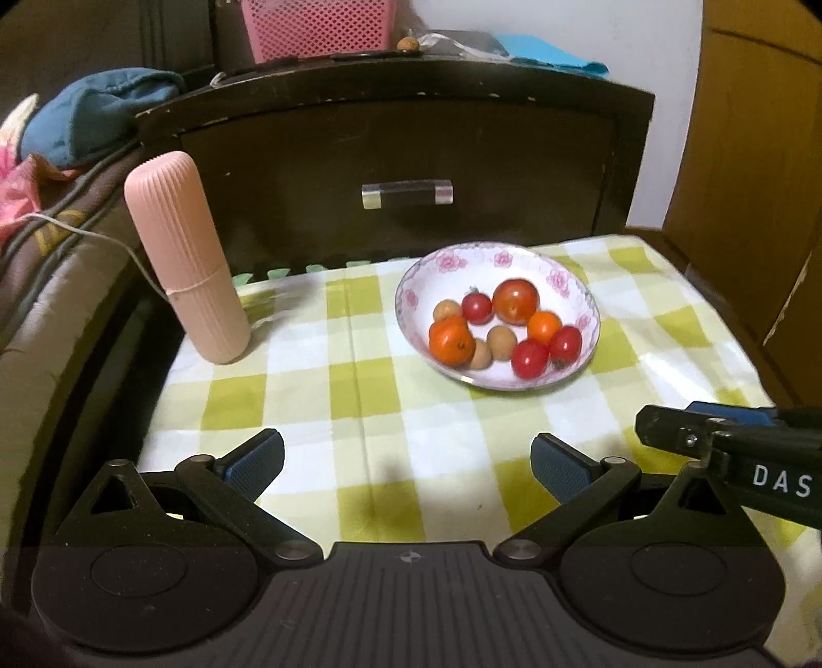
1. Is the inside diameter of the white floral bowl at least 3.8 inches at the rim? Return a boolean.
True
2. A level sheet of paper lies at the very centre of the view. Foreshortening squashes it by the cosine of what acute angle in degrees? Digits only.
44
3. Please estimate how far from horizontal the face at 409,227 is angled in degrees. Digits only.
87
